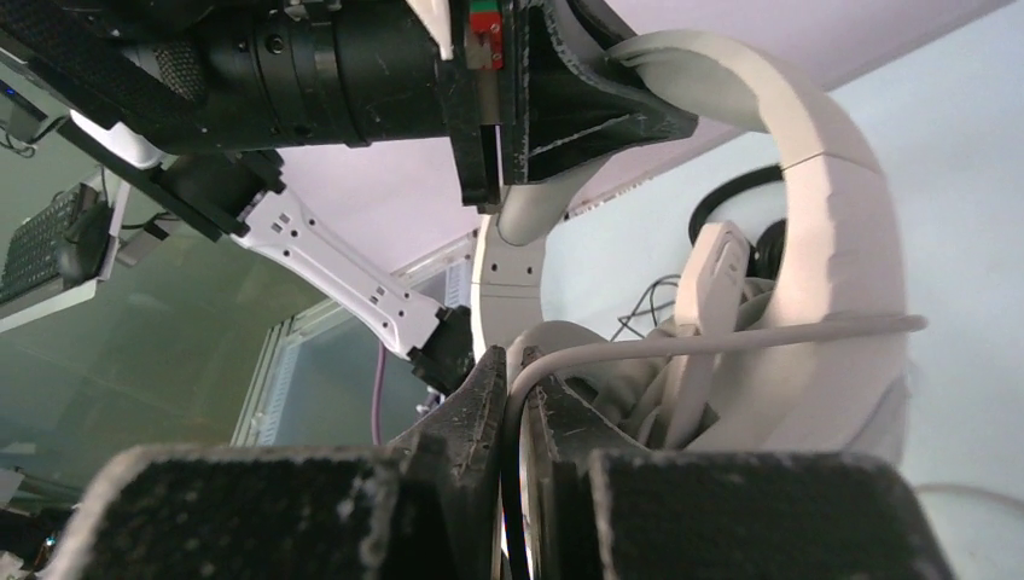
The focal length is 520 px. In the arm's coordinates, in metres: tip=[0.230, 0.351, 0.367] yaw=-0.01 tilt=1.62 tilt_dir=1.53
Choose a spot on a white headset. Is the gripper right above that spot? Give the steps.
White headset: pixel (801, 398)
Spot straight below the gripper: below the picture
Error right in the picture ≈ 0.066 m
Error up in the picture ≈ -0.026 m, after correcting for the viewing angle (in raw pixels, the point is above the landing spot)
Picture right, in the arm's axes = (cos(yaw), sin(yaw)) = (cos(-0.01), sin(-0.01)) = (1.000, -0.010)
Picture up, in the arm's axes = (-sin(yaw), cos(yaw)) = (0.010, 1.000)
Move = error right × picture right + error up × picture up = 0.066 × (1.000, -0.010) + (-0.026) × (0.010, 1.000) = (0.066, -0.027) m
Target = tip + move = (0.230, 0.351) + (0.066, -0.027) = (0.296, 0.324) m
Distance to move = √(0.066² + (-0.027)²) = 0.071 m
Lined up (within 0.02 m)? 0.071 ≥ 0.02, so no
